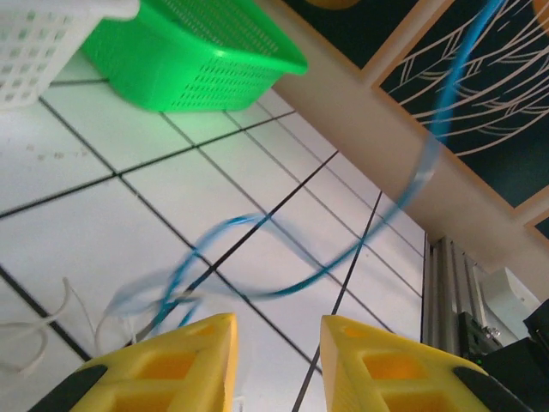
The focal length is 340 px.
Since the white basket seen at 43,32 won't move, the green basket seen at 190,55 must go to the left in the image to meet it.
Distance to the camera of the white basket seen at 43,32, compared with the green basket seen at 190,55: closer.
